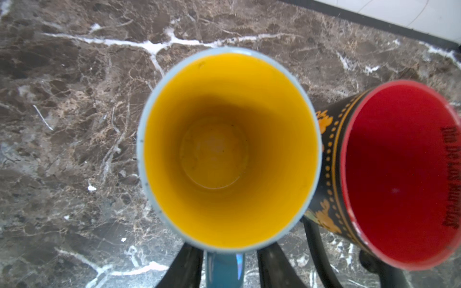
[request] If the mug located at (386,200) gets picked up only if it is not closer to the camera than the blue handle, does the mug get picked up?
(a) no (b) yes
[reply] (b) yes
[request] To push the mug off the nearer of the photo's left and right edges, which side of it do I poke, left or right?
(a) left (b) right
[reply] (a) left
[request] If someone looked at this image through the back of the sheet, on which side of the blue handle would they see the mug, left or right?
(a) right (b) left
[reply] (b) left
